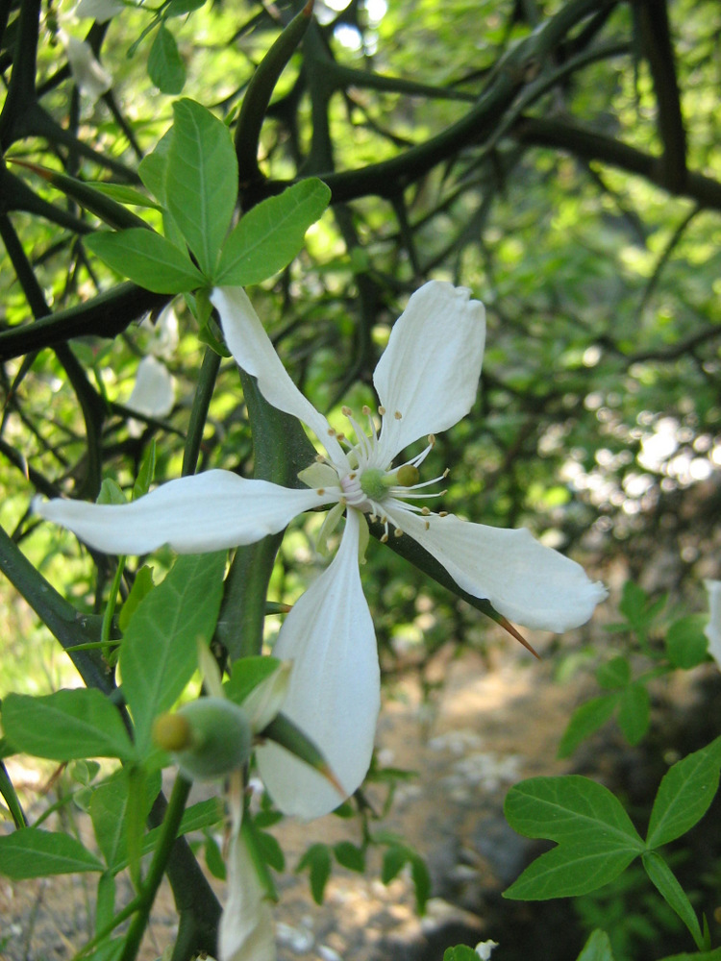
> Width across the white flower at (355, 488), please.
52 millimeters or so.
> Next: overall length of the white petal at (326, 686).
27 millimeters or so.
> What's the range from the camera to the green leaf at (169, 639)?
I'd estimate 105 millimeters.
> Tell me the distance from the viewpoint to the white petal at (326, 686).
The camera is 110 millimeters from the white petal at (326, 686).
